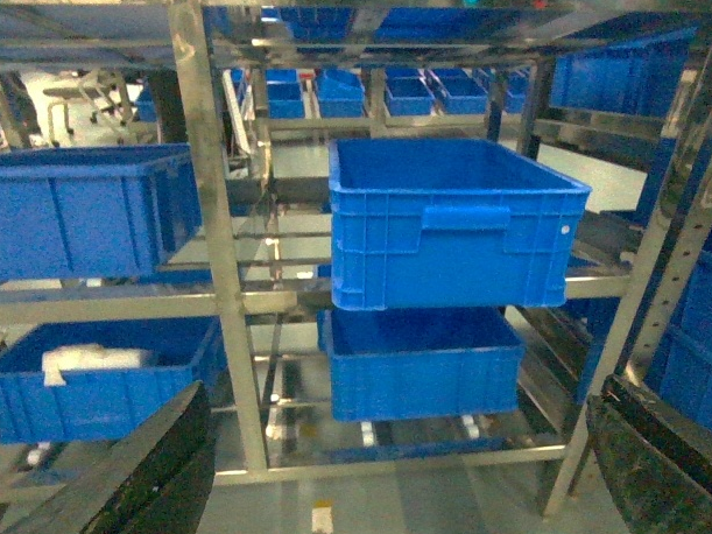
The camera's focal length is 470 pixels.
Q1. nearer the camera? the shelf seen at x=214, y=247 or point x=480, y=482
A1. the shelf seen at x=214, y=247

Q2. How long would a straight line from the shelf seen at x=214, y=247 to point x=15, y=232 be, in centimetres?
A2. 30.4cm

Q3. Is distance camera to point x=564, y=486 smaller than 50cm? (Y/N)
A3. N

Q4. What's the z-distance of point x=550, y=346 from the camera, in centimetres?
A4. 132.4cm

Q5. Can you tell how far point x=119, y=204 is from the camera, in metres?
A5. 0.695m

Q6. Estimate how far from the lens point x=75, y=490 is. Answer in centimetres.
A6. 7.0cm

